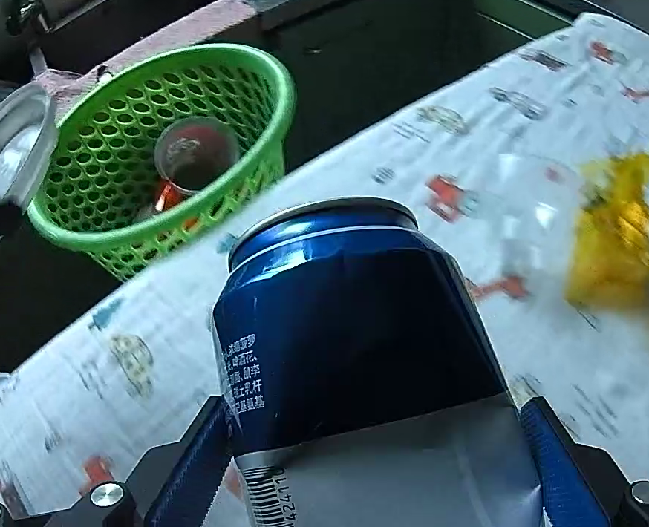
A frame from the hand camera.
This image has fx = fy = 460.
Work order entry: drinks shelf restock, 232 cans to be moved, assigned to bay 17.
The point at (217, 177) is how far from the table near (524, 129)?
Approx. 32.3 cm.
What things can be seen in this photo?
Blue and silver can, green basket, clear cups, yellow plastic bag, patterned tablecloth, gripper jaws
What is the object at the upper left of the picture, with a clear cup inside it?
A green plastic basket
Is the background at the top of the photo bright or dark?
Mostly dark
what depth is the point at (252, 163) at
Approx. 32.9 cm.
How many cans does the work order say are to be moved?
232 cans
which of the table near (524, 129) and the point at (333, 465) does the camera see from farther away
The table near (524, 129).
